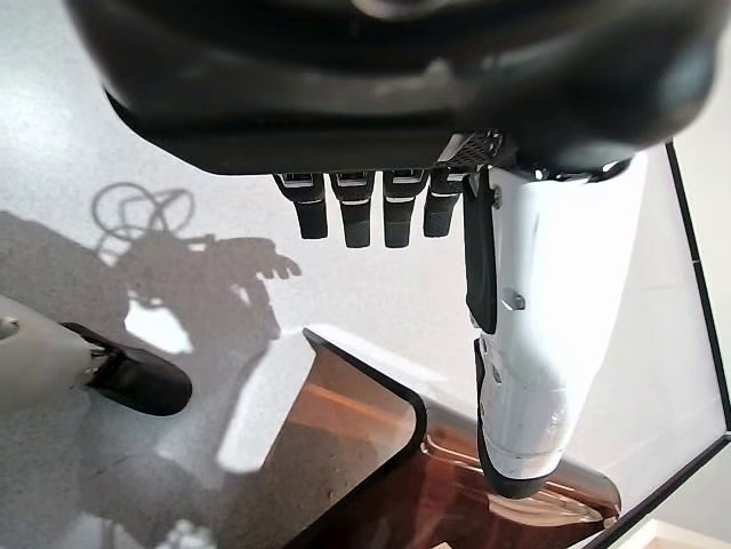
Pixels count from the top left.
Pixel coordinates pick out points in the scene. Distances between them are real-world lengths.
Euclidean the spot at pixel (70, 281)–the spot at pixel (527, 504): 567mm
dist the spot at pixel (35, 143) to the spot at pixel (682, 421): 1629mm
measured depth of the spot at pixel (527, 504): 332mm
